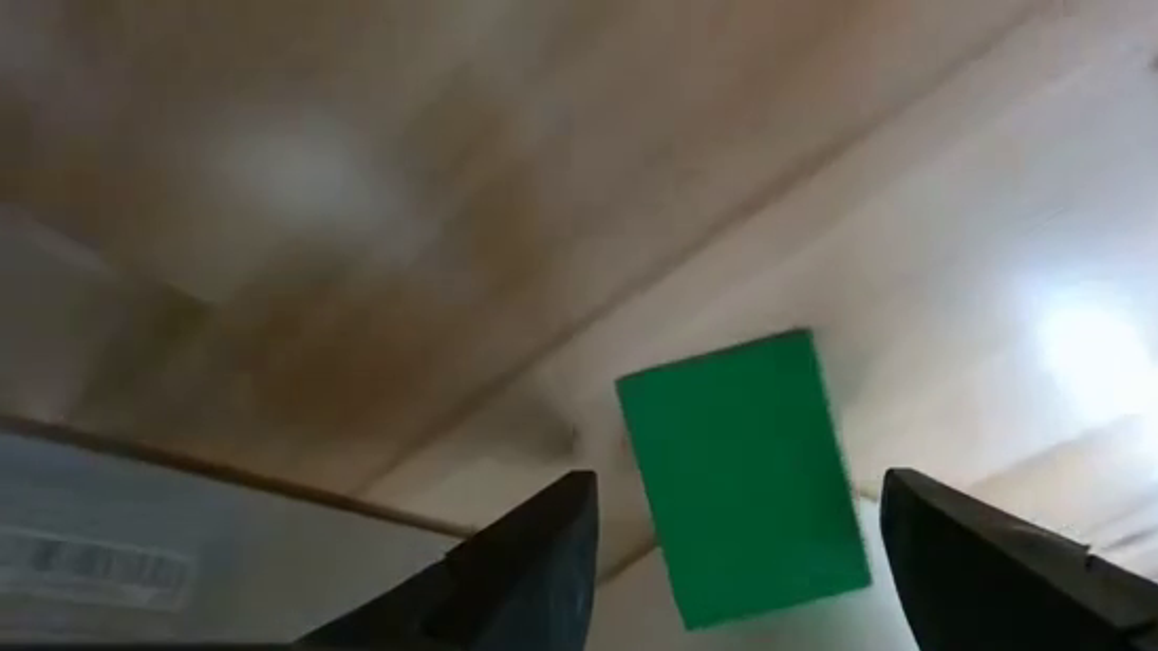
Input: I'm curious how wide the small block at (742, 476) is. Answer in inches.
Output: The small block at (742, 476): about 1.1 in.
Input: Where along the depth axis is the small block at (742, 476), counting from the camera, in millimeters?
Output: 102 mm from the camera.
